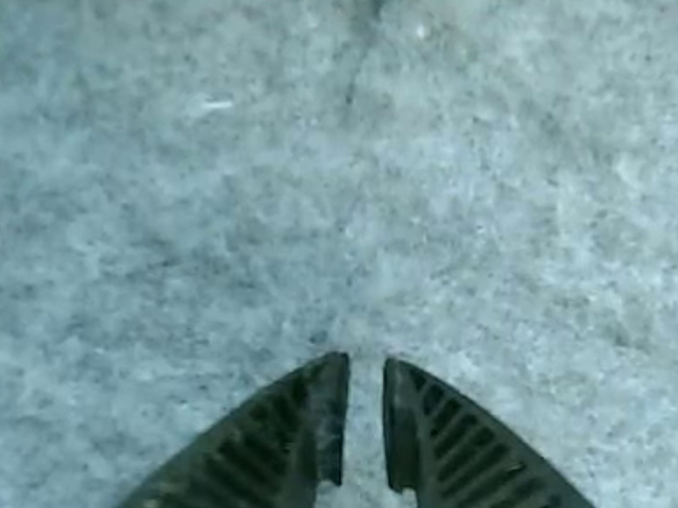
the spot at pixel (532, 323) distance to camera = 5.3in.
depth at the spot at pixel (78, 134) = 5.5in.
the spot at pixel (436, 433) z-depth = 4.2in.
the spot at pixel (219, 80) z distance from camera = 5.5in.
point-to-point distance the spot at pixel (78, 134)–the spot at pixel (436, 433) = 3.1in.
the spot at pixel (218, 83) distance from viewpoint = 5.5in.
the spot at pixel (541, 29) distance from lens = 5.5in.
